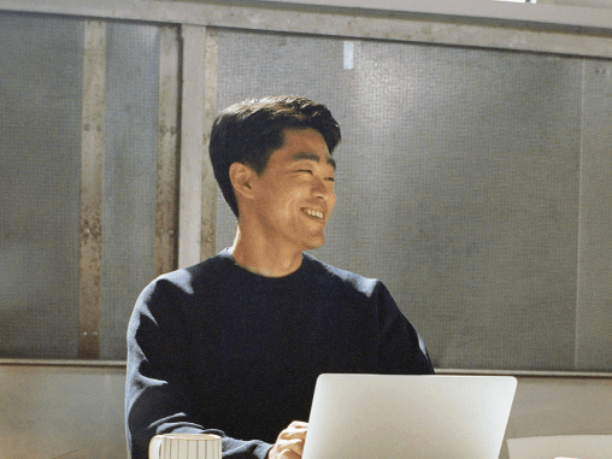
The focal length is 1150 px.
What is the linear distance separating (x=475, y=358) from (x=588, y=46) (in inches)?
37.8

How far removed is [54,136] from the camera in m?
3.14

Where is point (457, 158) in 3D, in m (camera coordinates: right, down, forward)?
(0.43, -0.20, 3.29)

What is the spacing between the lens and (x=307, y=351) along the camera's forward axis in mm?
2402

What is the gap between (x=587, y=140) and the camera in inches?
131

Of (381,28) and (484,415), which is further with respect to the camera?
(381,28)

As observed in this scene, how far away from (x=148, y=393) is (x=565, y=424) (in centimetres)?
156

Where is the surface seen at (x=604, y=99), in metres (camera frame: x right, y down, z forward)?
(0.87, -0.38, 3.35)

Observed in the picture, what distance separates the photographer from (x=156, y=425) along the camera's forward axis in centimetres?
199

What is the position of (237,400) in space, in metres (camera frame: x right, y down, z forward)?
(-0.14, 0.35, 2.32)

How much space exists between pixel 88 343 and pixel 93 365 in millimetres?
98

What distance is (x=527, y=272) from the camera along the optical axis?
328 cm

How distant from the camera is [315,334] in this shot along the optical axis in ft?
7.98

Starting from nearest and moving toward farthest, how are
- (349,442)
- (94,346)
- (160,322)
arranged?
(349,442), (160,322), (94,346)

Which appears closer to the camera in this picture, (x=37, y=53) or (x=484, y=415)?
(x=484, y=415)

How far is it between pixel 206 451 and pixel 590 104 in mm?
2057

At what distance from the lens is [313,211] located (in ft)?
8.55

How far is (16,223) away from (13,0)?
1.92ft

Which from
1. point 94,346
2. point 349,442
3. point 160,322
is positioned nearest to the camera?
point 349,442

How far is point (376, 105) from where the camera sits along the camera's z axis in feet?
10.7

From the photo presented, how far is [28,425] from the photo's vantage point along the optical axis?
118 inches

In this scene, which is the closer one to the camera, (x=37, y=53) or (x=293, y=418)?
(x=293, y=418)

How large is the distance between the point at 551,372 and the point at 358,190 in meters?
0.75
